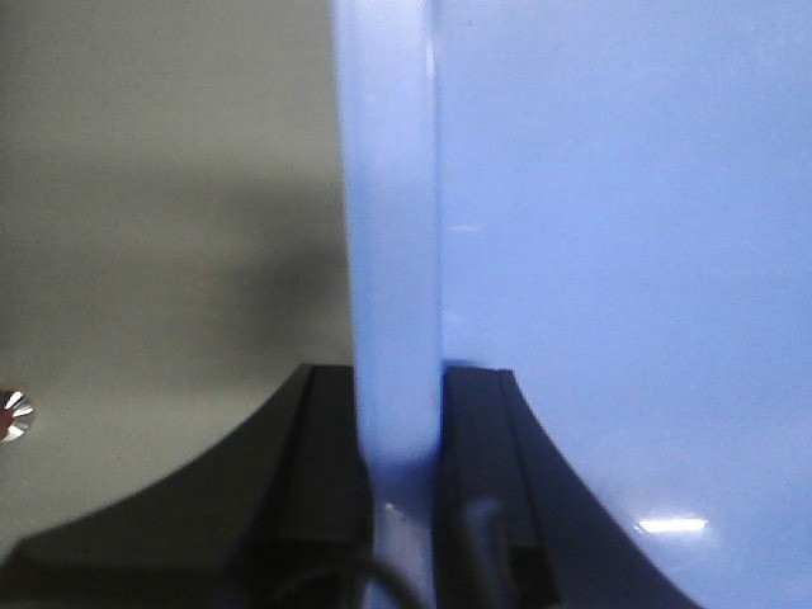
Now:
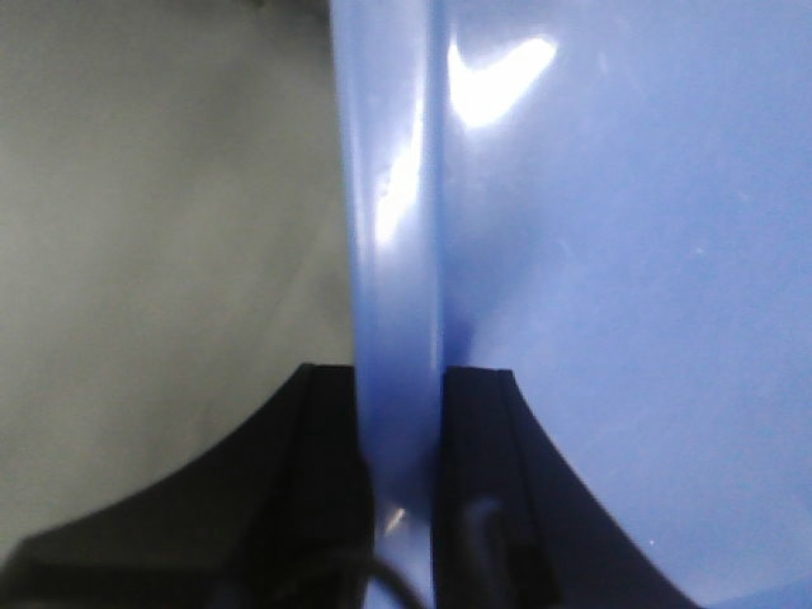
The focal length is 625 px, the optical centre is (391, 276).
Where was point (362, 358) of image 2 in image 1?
moved
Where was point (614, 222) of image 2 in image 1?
[629, 174]
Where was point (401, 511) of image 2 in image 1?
moved
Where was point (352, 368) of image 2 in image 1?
on the gripper
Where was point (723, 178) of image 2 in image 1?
[732, 135]
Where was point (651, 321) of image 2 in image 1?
[662, 272]
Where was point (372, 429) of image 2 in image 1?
moved
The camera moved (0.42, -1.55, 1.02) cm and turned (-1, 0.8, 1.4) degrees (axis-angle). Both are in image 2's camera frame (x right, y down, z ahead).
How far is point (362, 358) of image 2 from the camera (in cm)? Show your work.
Match in image 1: it moved, so can't triangulate
Depth ≈ 9.6 cm
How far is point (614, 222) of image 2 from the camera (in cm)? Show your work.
Match in image 1: (629, 174)
Lens distortion: small
Corrected for the turn = (629, 174) rotated by (1, -0.8, -1.4) degrees = (617, 158)
Disparity in y = 158 - 222 = -64 px
Pixels from centre = 158 - 276 = -118 px
Depth = (focal length × move down - pixels from centre × move ahead) / disparity = (625 × (-1.55) - (-118) × 1.02) / (-64) = (-968.75 - (-120.36)) / (-64) = -848.39 / (-64) = 13.3 cm
